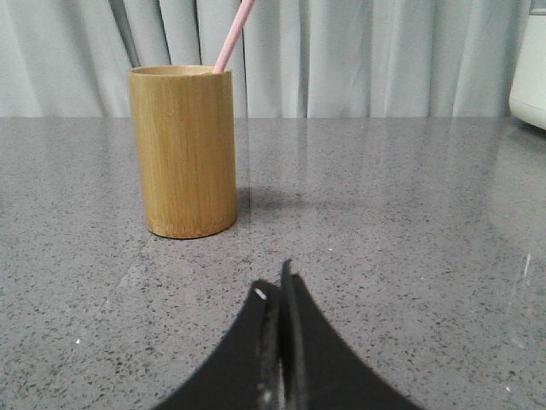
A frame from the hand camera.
With depth held fixed, what translation aligns the gripper with the chopstick located at x=234, y=35 in inches? 1.2 inches to the left, then 2.8 inches up
How far to the side of the end effector does the holder located at x=182, y=153 lie in inches? 2.8 inches to the left
From the fingertips, how far forward (along the gripper axis) is the holder located at x=182, y=153 in inches? around 8.3 inches
